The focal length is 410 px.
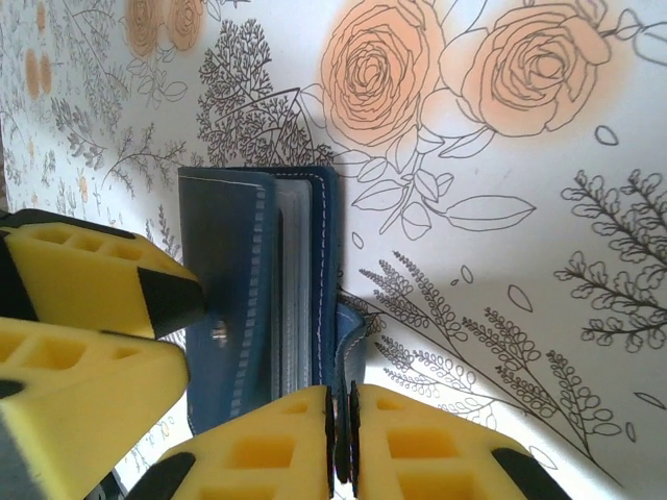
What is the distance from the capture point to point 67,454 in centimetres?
8.7

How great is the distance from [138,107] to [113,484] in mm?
290

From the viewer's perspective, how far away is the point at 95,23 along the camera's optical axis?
0.760 ft

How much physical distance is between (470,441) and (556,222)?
47mm

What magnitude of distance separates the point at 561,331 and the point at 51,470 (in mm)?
112

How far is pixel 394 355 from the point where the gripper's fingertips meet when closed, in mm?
28

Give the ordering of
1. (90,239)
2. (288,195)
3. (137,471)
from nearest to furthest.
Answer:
(288,195) → (90,239) → (137,471)

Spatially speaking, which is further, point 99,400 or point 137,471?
point 137,471

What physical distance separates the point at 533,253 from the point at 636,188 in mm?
22

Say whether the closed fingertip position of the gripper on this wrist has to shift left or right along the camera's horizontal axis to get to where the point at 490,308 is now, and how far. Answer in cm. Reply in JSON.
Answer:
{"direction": "right", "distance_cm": 3.5}

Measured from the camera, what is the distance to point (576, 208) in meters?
0.081

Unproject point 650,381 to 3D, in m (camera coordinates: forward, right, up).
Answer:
(0.076, 0.060, -0.025)

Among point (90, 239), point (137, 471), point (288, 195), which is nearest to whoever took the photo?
point (288, 195)

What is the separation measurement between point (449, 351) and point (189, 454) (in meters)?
0.067

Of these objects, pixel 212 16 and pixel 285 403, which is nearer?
pixel 285 403

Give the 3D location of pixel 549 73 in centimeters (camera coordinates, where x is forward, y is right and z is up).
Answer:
(8.1, 4.3, 3.5)

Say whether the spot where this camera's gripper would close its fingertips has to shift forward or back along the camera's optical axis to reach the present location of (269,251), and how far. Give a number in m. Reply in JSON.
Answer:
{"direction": "forward", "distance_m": 0.020}

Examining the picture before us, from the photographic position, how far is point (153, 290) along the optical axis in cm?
13.8

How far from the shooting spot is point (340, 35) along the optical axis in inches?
4.53

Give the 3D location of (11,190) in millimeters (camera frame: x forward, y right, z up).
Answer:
(448, -362, 66)

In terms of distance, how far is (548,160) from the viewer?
0.083 meters

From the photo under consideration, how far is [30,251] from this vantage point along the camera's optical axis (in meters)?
0.127

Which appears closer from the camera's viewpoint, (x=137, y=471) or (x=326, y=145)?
(x=326, y=145)

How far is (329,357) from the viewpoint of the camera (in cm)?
12.5

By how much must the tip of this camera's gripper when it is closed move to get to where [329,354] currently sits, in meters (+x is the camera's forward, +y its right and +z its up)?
(0.031, -0.003, 0.004)

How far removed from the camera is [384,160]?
11.1cm

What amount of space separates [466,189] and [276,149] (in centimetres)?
7.0
